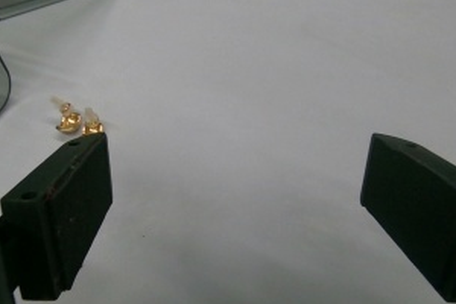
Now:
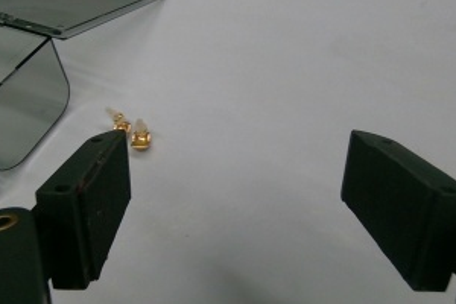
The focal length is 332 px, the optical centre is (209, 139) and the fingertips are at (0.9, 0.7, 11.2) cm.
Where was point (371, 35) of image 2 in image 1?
[347, 16]
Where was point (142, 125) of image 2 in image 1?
[93, 115]
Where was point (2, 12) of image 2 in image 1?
out of view
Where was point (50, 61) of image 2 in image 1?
out of view
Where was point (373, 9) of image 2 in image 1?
out of view
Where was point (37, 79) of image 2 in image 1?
out of view
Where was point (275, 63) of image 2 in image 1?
[246, 47]
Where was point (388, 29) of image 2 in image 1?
[363, 9]
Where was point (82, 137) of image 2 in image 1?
[27, 133]
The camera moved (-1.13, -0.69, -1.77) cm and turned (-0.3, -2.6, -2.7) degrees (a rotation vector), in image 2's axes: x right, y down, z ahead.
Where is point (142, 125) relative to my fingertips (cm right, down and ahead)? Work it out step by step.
Match in image 1: (93, 115)
Lens distortion: small
Without the rotation = (93, 115) rotated by (0.3, 2.6, 2.7) degrees = (111, 109)
Disparity in x = 111 − 142 = -31 px
Pixels from centre = 111 − 209 = -98 px
Depth = (focal length × move right − pixels from centre × move ahead) / disparity = (332 × (-1.13) − (-98) × (-1.77)) / (-31) = (-375.16 − 173.46) / (-31) = -548.62 / (-31) = 17.7 cm
Right of the camera = (x − centre x) × depth / focal length = (142 − 209) × 17.7 / 332 = -3.6 cm
Down from the camera = (y − centre y) × depth / focal length = (125 − 139) × 17.7 / 332 = -0.7 cm
From the fingertips = (right, down, depth) − fingertips = (-3.6, -0.7, 17.7) − (0.9, 0.7, 11.2) = (-4.5, -1.4, 6.5) cm
Between the fingers? no
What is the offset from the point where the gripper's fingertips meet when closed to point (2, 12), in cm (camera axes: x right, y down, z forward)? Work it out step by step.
Match in image 1: out of view, so can't triangulate
Estimated depth ≈ 17.5 cm
Right of the camera = (x − centre x) × depth / focal length = (2 − 209) × 17.5 / 332 = -10.9 cm
Down from the camera = (y − centre y) × depth / focal length = (12 − 139) × 17.5 / 332 = -6.7 cm
From the fingertips = (right, down, depth) − fingertips = (-10.9, -6.7, 17.5) − (0.9, 0.7, 11.2) = (-11.8, -7.4, 6.3) cm
Between the fingers? no
